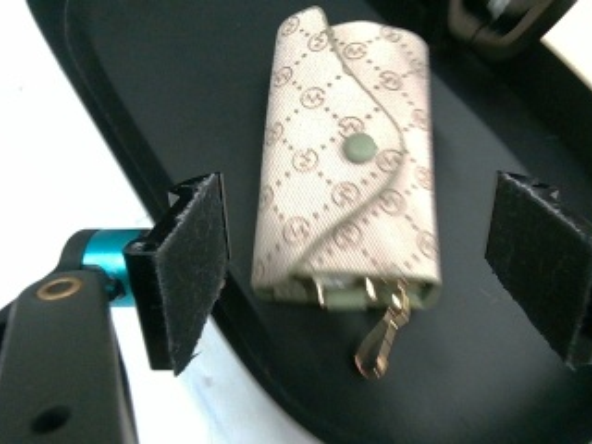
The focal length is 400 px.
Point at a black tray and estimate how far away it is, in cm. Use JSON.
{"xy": [165, 60], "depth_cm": 17.7}
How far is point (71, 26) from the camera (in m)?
0.181
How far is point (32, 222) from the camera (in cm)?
14.7
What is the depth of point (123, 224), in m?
0.148
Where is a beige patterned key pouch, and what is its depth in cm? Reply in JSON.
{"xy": [346, 235], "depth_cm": 11.9}
